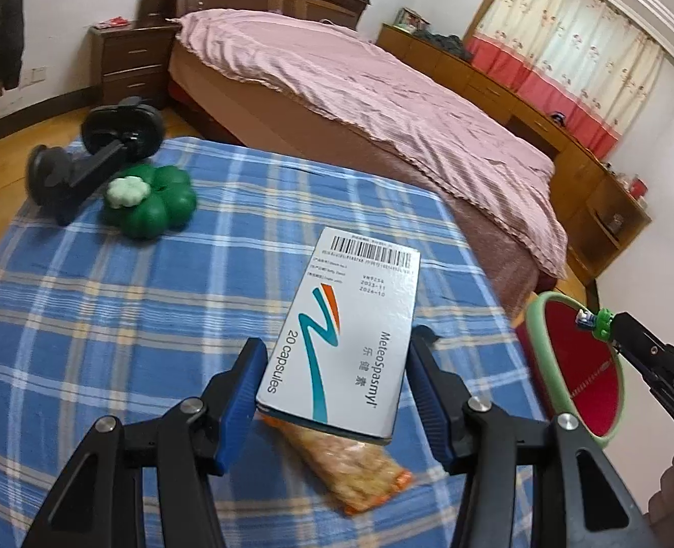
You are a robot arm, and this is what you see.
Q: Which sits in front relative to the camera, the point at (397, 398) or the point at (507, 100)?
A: The point at (397, 398) is in front.
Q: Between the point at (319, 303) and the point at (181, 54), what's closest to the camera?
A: That's the point at (319, 303).
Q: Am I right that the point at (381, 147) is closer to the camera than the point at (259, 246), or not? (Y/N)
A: N
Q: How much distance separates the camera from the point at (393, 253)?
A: 14.0 cm or so.
